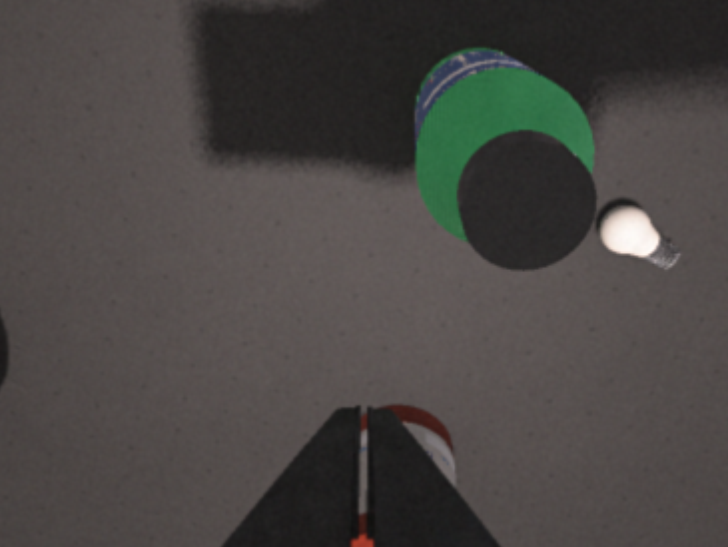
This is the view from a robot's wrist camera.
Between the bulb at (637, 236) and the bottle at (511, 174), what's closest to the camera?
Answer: The bottle
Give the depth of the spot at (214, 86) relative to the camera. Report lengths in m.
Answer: Around 0.260 metres
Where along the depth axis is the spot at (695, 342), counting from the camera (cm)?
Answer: Around 29.2 centimetres
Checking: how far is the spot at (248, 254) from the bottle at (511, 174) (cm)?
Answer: Around 17.9 centimetres
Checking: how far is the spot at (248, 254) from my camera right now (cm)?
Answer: Around 29.0 centimetres
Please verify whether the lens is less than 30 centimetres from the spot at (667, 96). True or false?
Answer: True
